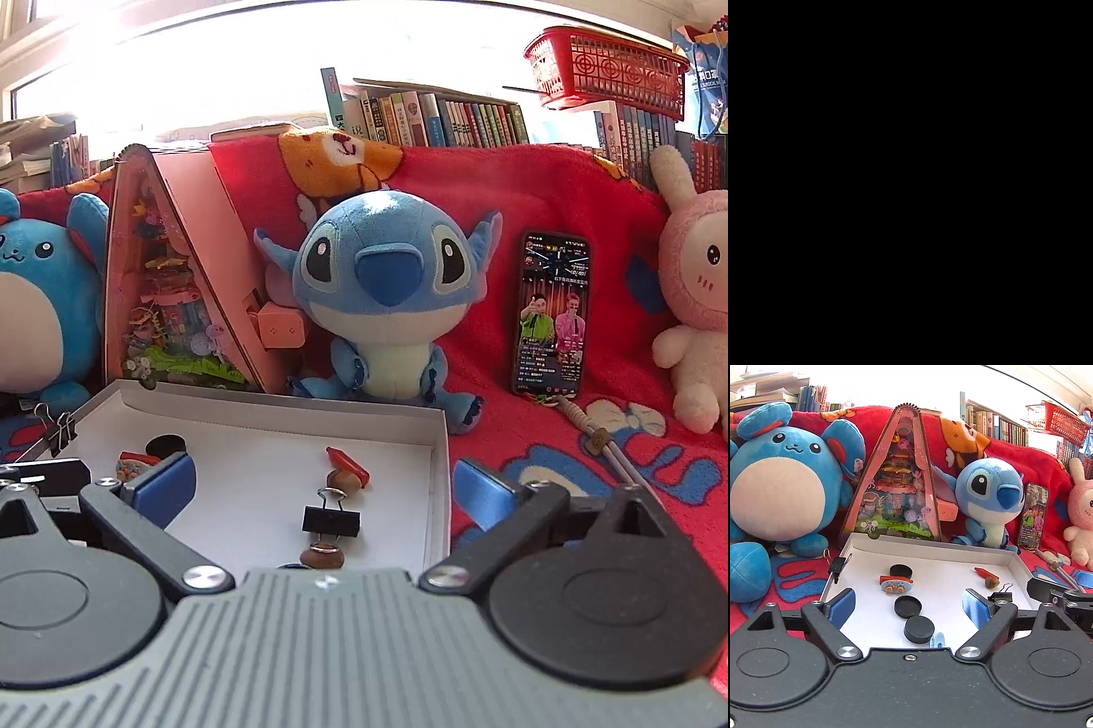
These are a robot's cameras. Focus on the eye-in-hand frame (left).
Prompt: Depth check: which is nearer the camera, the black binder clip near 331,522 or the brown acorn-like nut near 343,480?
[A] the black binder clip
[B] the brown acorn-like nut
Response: A

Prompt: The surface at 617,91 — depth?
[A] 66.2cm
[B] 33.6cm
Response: B

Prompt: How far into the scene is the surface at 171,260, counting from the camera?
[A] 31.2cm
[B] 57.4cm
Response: A

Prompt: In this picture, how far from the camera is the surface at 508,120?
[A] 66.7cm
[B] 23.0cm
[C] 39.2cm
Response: C

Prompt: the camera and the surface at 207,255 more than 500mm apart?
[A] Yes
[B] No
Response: B

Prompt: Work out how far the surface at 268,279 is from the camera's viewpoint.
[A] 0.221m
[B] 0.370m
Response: B

